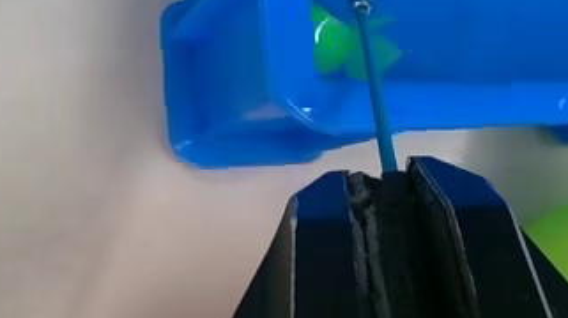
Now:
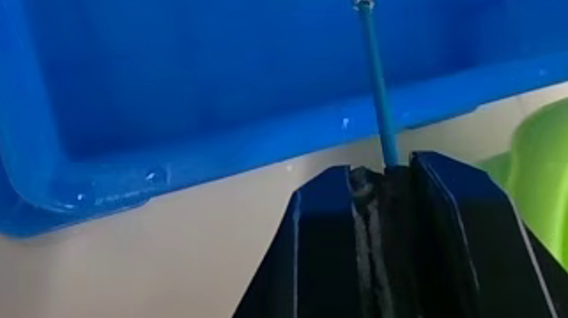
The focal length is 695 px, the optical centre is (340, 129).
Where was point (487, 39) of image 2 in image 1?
out of view
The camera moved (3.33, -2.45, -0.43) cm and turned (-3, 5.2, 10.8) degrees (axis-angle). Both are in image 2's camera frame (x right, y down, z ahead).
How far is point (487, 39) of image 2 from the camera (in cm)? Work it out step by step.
In image 1: out of view, so can't triangulate
Depth by eye ≈ 29.7 cm
